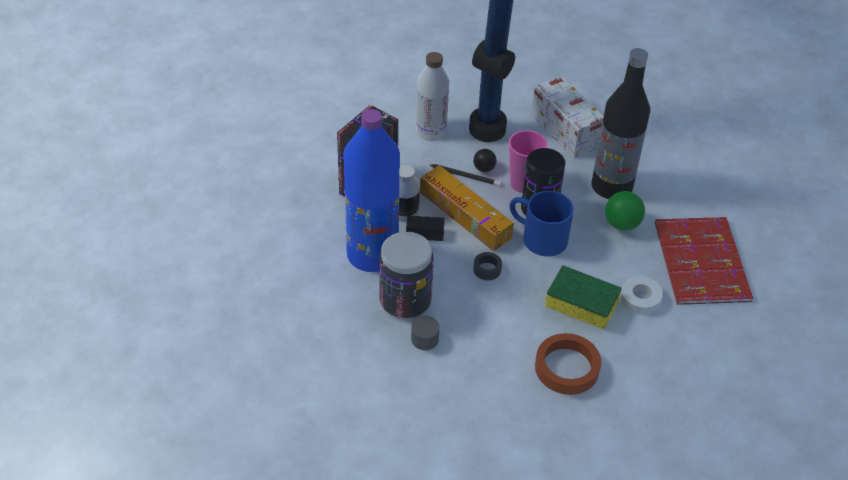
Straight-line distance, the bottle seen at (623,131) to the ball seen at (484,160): 0.3m.
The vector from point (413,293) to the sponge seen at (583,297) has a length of 0.3m.
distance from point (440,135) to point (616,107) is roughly 0.4m
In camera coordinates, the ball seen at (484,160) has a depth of 2.1m.
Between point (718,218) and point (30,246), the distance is 1.2m.
